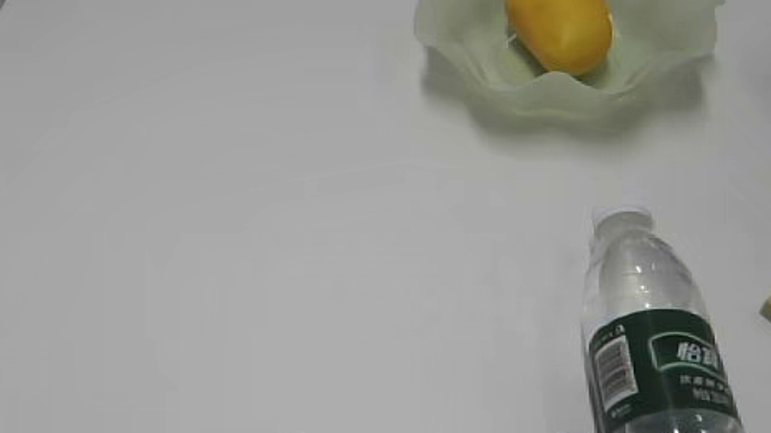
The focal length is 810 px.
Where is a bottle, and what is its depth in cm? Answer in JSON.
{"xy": [669, 428], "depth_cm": 34.3}
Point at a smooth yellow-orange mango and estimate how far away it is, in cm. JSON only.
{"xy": [560, 15], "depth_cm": 55.4}
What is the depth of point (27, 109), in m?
0.572
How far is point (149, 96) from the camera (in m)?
0.580
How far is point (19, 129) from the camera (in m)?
0.558
